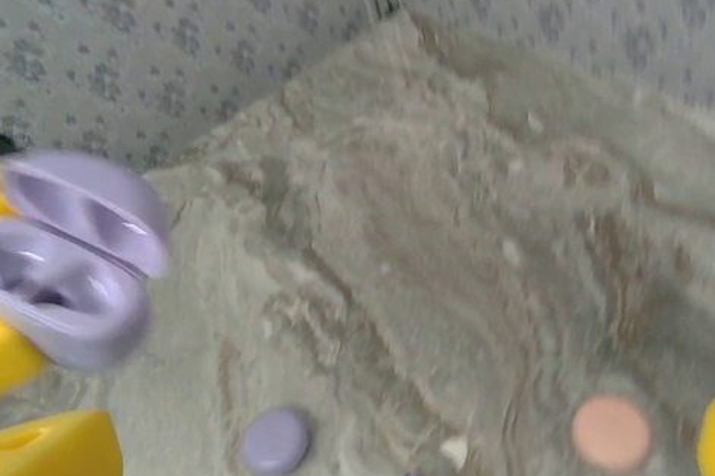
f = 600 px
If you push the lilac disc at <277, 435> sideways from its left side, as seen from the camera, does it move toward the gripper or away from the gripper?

toward the gripper

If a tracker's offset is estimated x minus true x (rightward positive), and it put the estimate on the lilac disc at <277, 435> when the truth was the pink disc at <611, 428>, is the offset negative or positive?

negative

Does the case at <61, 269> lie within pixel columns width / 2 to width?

no

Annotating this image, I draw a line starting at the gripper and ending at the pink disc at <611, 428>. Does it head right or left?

right

